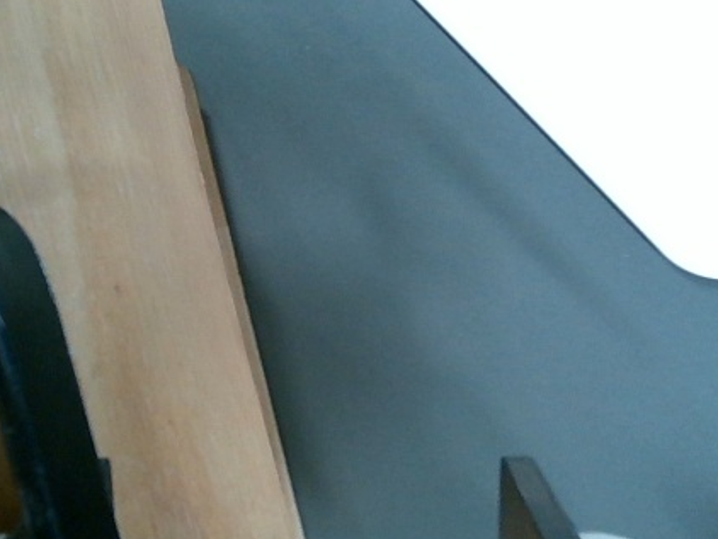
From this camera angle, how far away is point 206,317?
227mm

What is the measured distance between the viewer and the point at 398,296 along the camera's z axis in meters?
0.383

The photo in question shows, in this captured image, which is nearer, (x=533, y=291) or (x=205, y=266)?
(x=205, y=266)

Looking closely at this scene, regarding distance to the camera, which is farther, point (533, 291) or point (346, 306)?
point (346, 306)

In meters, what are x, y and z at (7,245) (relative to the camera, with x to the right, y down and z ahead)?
(-0.062, -0.004, 0.113)

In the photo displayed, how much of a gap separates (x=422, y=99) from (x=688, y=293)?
0.542ft

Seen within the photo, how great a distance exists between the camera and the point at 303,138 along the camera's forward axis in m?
0.384

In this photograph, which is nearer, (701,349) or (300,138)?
(701,349)

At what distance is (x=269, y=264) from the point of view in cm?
41.3

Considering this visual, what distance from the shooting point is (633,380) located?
0.341m

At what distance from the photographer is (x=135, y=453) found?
0.187 m

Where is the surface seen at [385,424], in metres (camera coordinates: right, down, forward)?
(0.016, 0.094, 0.405)

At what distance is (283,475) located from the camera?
1.432ft

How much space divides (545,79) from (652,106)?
5.1 cm

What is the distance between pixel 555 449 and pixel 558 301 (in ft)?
0.276

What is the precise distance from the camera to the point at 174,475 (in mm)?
200

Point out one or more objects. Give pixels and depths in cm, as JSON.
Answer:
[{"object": "handle", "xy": [28, 397], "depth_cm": 10.8}]

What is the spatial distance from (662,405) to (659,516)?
6.2cm
